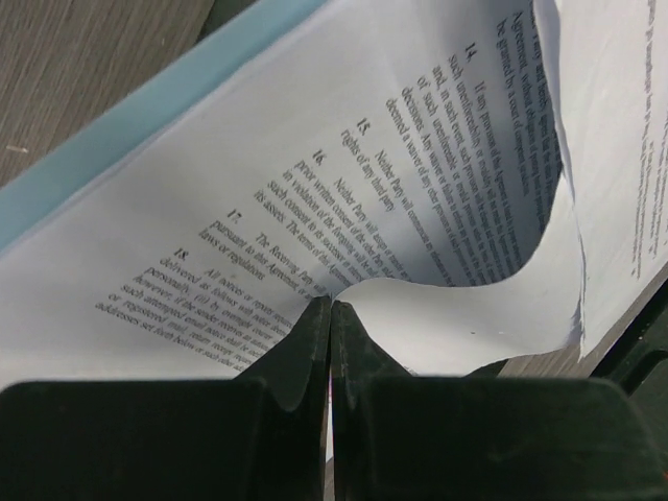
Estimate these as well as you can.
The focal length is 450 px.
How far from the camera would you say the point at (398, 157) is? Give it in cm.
Roughly 15 cm
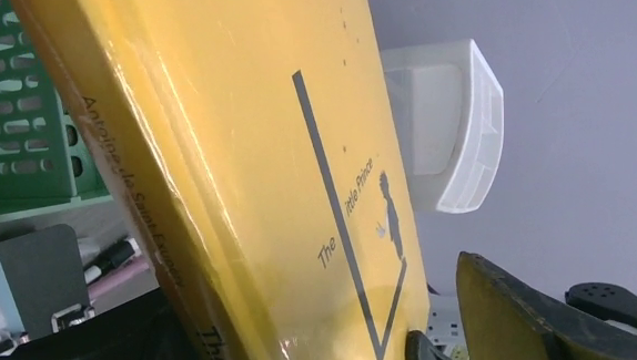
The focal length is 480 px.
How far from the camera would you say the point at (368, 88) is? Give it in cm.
Roughly 19 cm
